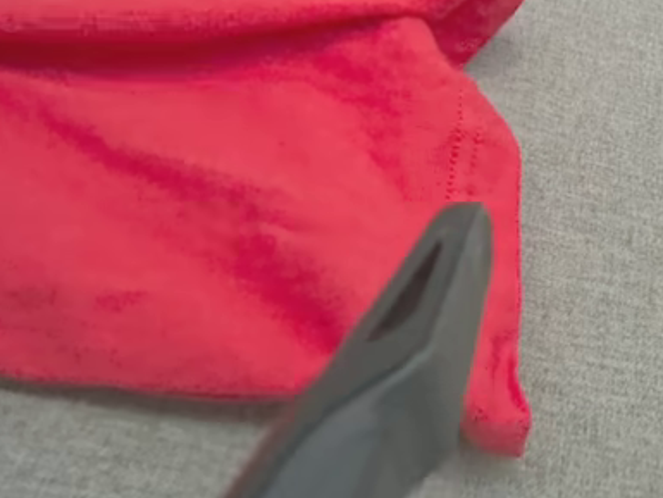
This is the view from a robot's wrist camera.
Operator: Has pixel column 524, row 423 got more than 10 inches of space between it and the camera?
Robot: No
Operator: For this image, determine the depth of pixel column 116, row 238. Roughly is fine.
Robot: Roughly 8 inches
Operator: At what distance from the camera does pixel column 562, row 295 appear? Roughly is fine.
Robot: Roughly 8 inches
